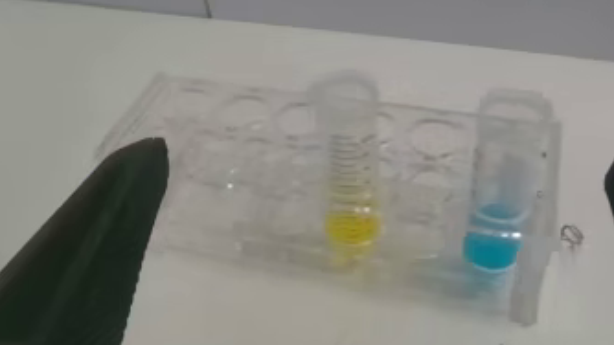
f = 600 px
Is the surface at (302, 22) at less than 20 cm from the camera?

Nope.

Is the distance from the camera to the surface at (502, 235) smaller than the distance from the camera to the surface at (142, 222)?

Nope.

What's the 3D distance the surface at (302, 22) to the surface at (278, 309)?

28.7 cm.

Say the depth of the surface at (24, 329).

7.8 cm.

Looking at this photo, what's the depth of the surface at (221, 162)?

33.7 cm.

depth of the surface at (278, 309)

32.9 cm.

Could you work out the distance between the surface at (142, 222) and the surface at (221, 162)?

23.0 cm.

